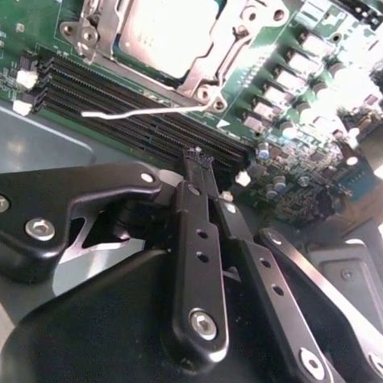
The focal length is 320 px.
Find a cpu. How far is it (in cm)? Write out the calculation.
Pixel: (167, 31)
Edge pixels: (129, 13), (210, 44)
Apparent size = sqrt((210 - 129)**2 + (44 - 13)**2) = 87 px
Real size ~ 4.3 cm
Distance from the camera = focal length * real size / apparent size = 320 * 4.3 / 87 = 15.8 cm
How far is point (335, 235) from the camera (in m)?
0.22
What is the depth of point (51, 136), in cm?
20.8
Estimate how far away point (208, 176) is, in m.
0.14
